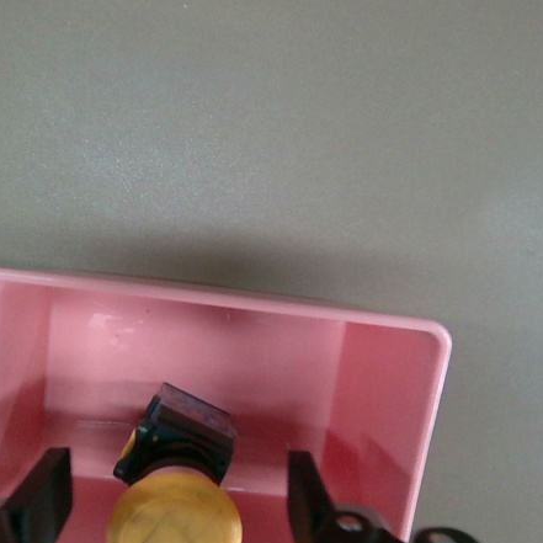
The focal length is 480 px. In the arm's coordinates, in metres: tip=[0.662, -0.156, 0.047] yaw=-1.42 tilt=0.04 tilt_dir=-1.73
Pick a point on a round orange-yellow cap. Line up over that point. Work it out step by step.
Round orange-yellow cap: pixel (176, 533)
Where the gripper would land: (183, 470)
Offset right in the image ≈ -0.001 m
Offset up in the image ≈ -0.003 m
Image right, in the arm's axes = (cos(yaw), sin(yaw)) = (cos(-1.42), sin(-1.42)) = (0.150, -0.989)
Image up, in the arm's axes = (-sin(yaw), cos(yaw)) = (0.989, 0.150)
Move = offset right · image right + offset up · image up = -0.001 · (0.150, -0.989) + (-0.003) · (0.989, 0.150) = (-0.003, 0.001) m
Goal = tip + move = (0.662, -0.156) + (-0.003, 0.001) = (0.659, -0.155) m
Distance to move = √((-0.003)² + 0.001²) = 0.003 m
Already lined up (within 0.02 m)? 0.003 < 0.02, so yes
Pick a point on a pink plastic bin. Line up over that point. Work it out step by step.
Pink plastic bin: pixel (4, 371)
Where the gripper would land: (183, 470)
Offset right in the image ≈ -0.062 m
Offset up in the image ≈ 0.034 m
Image right, in the arm's axes = (cos(yaw), sin(yaw)) = (cos(-1.42), sin(-1.42)) = (0.150, -0.989)
Image up, in the arm's axes = (-sin(yaw), cos(yaw)) = (0.989, 0.150)
Move = offset right · image right + offset up · image up = -0.062 · (0.150, -0.989) + 0.034 · (0.989, 0.150) = (0.024, 0.066) m
Goal = tip + move = (0.662, -0.156) + (0.024, 0.066) = (0.686, -0.090) m
Distance to move = √(0.024² + 0.066²) = 0.070 m
Already lined up (within 0.02 m)? 0.070 ≥ 0.02, so no
